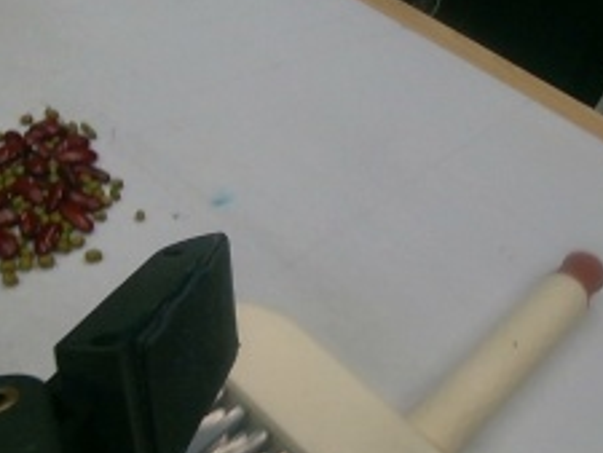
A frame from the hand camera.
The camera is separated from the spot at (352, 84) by 37.2 centimeters.
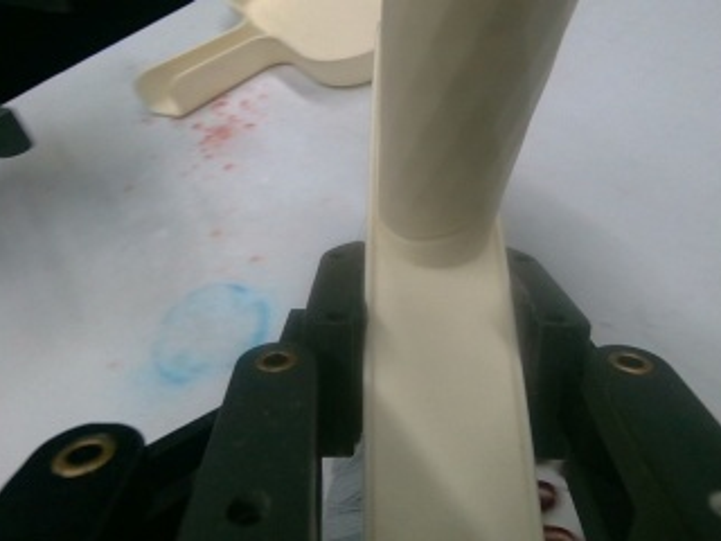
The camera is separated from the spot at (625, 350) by 7.4 centimeters.
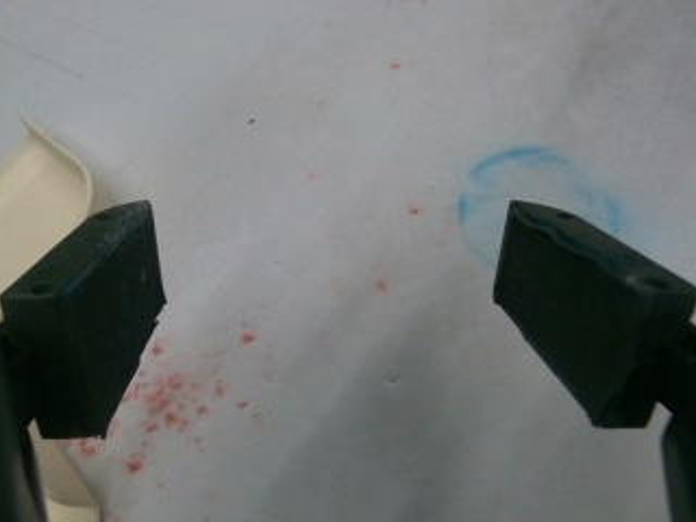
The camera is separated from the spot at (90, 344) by 7.3 centimeters.
